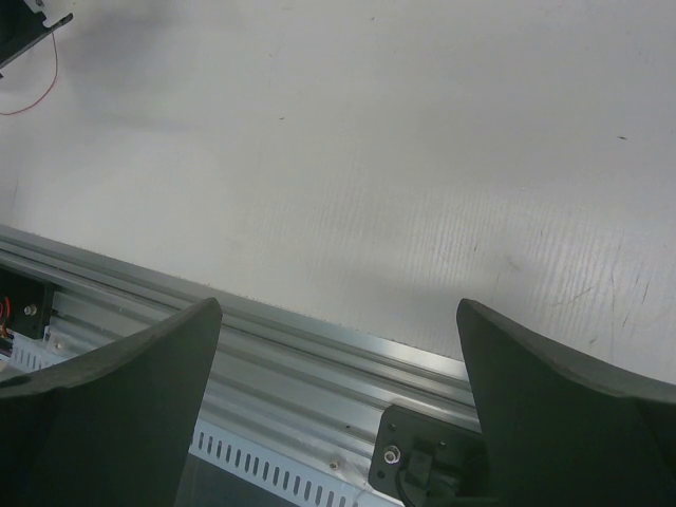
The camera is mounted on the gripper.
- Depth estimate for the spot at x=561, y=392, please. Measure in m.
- 0.079 m
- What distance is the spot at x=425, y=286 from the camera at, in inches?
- 12.8 in
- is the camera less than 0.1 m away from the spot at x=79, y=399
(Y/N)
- Y
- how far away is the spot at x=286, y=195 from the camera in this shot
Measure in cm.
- 37.0 cm
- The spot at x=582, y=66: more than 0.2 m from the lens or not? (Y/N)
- Y
